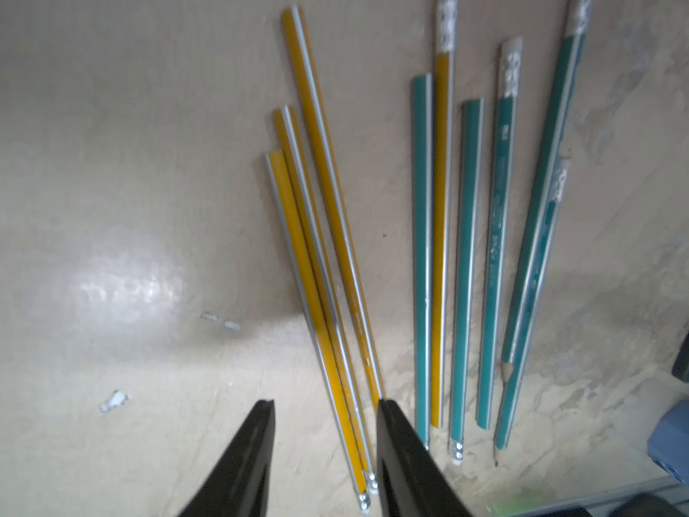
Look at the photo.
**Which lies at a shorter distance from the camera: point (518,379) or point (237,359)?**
Point (237,359) is the nearer one.

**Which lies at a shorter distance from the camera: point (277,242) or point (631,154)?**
Point (277,242) is the nearer one.

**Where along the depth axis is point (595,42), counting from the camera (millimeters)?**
Estimated at 124 millimetres.

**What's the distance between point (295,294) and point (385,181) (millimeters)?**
~54 millimetres

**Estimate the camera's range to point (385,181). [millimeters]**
That's 111 millimetres.

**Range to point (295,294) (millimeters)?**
Its depth is about 113 millimetres.

